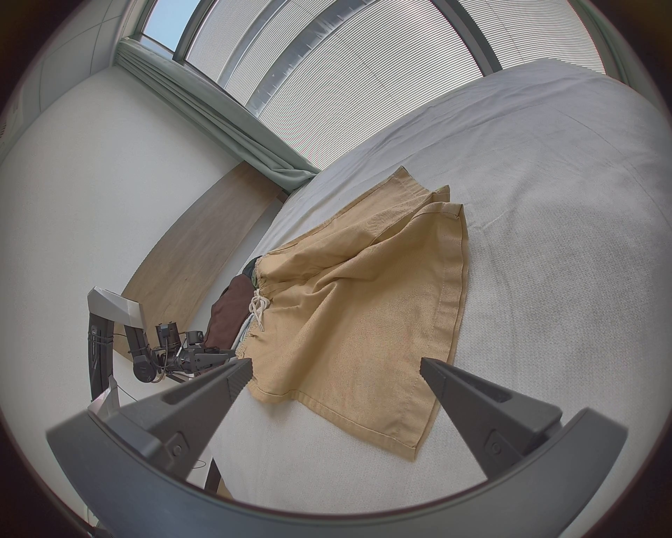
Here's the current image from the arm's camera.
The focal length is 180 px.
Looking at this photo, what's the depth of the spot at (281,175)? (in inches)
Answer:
45.8in.
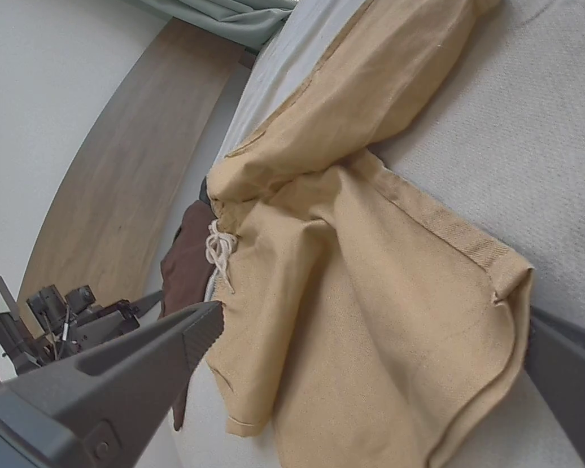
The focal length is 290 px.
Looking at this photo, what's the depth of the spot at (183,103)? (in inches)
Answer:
43.7in.
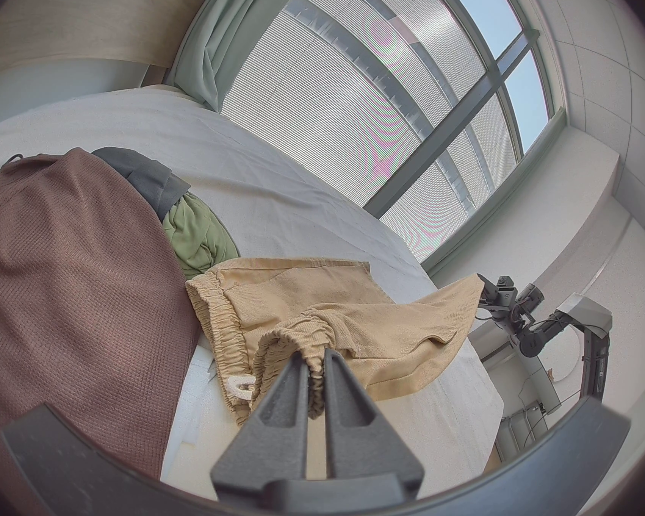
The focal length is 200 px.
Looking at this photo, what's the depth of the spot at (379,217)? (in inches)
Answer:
59.3in.
